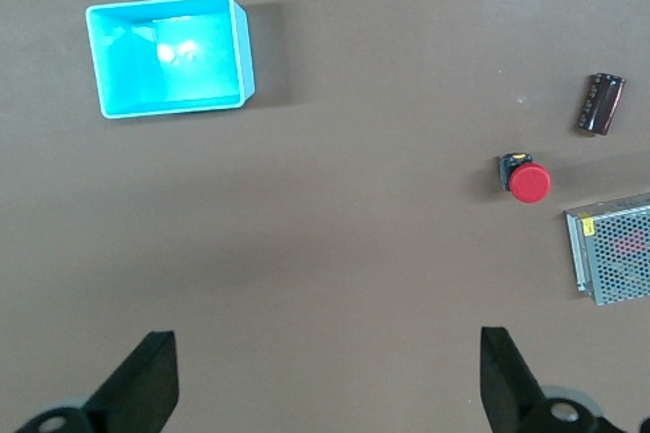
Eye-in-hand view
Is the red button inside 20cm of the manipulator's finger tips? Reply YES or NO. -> NO
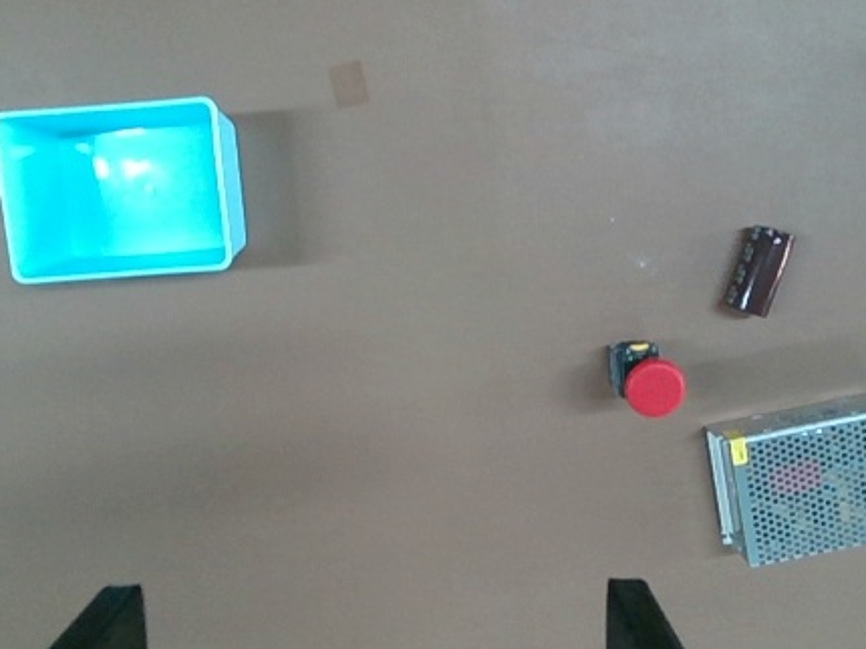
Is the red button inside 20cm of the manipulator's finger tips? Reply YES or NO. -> NO
